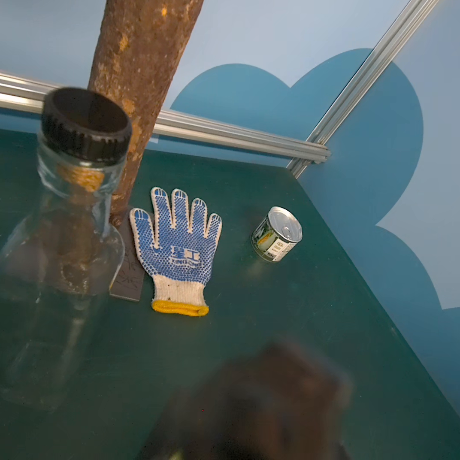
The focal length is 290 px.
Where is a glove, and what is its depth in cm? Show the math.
Pixel: (175, 246)
Edge pixels: (135, 246), (214, 256)
Span in pixels = sqrt((214 - 135)**2 + (256 - 246)**2) = 80 px
True span ~ 11.0 cm
Distance from the camera = focal length * true span / span in pixels = 290 * 11.0 / 80 = 39.9 cm
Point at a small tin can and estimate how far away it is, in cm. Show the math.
Pixel: (278, 233)
Edge pixels: (257, 252), (293, 216)
Span in pixels = sqrt((293 - 257)**2 + (252 - 216)**2) = 51 px
True span ~ 8.9 cm
Distance from the camera = focal length * true span / span in pixels = 290 * 8.9 / 51 = 50.6 cm
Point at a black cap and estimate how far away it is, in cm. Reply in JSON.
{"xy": [83, 133], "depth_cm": 8.8}
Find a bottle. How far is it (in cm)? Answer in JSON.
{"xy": [52, 271], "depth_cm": 13.0}
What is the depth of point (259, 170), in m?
0.685
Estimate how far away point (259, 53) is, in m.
0.505
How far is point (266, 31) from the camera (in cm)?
48.2
